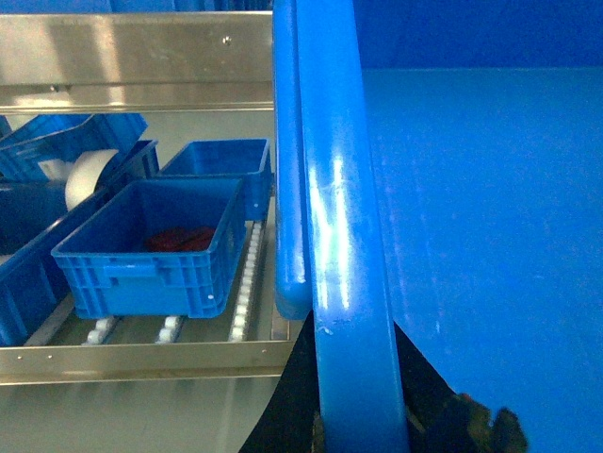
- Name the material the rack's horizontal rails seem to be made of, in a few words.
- Shiny silver metal
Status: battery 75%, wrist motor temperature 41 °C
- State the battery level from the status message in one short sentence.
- The battery level is 75%.
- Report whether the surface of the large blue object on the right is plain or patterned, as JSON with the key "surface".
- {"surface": "plain"}
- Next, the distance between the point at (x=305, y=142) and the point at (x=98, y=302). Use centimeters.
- Just about 86.0 centimetres.
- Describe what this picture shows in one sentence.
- A large blue object fills the right side of the view, with black gripper parts at the bottom, while blue bins sit on a metal rack with rollers on the left.
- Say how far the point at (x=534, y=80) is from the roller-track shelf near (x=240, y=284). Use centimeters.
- Somewhere around 80.7 centimetres.
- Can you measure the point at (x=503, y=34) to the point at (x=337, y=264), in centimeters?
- I get 29.7 centimetres.
